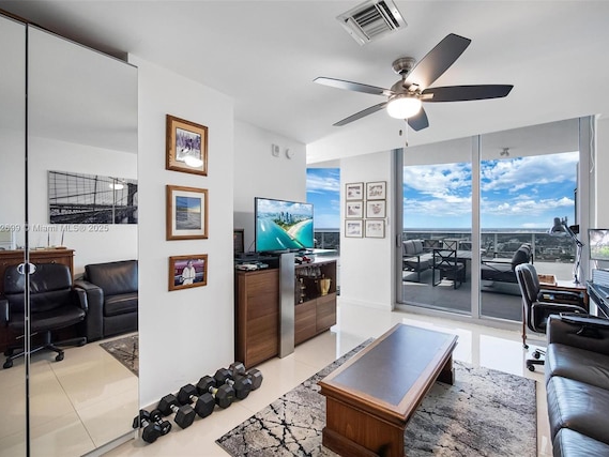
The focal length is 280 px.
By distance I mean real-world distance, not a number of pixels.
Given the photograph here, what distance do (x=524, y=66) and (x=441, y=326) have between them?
10.2ft

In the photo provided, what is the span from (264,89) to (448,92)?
1.49 meters

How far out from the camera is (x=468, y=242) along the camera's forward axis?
4101 mm

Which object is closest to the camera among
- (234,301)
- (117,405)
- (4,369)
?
(4,369)

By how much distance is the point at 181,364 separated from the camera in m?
2.34

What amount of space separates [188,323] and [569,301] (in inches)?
151

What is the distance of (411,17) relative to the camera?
5.30 feet

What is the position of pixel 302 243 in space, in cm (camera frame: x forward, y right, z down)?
(353, -2, 19)

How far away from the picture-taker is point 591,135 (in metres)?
3.21

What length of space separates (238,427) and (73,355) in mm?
1124

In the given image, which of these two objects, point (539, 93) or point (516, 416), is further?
point (539, 93)

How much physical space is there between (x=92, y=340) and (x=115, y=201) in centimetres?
90

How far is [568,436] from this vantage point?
121 cm

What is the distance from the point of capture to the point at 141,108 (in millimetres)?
2115

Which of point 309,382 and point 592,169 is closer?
point 309,382

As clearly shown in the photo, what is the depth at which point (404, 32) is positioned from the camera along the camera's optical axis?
1738 mm

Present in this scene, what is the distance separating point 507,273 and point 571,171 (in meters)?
1.53

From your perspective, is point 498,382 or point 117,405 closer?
point 117,405

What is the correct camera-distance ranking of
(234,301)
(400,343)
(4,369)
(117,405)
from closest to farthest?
(4,369), (117,405), (400,343), (234,301)

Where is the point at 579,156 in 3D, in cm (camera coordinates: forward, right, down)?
(331, 333, -87)

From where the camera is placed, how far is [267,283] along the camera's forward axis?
2.90m

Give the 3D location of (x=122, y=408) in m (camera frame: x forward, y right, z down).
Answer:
(1.89, -1.18, 1.17)

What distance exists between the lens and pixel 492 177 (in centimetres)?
390
